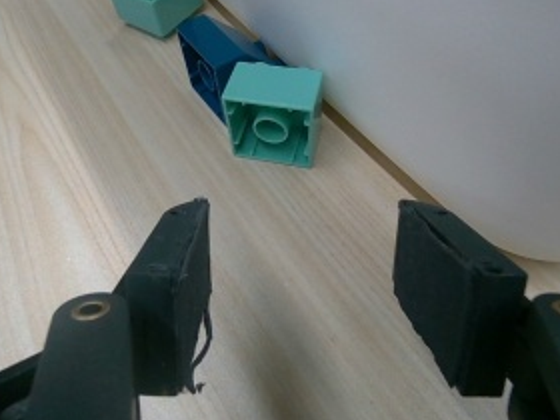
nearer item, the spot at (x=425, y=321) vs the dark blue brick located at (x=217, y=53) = The spot at (x=425, y=321)
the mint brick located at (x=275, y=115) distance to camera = 15.0 centimetres
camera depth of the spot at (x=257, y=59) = 16.1 centimetres
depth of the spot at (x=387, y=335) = 13.3 centimetres
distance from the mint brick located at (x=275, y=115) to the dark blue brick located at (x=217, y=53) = 3.4 centimetres
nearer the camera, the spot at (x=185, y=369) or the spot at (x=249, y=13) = The spot at (x=185, y=369)
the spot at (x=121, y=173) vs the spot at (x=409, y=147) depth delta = 2.9 centimetres
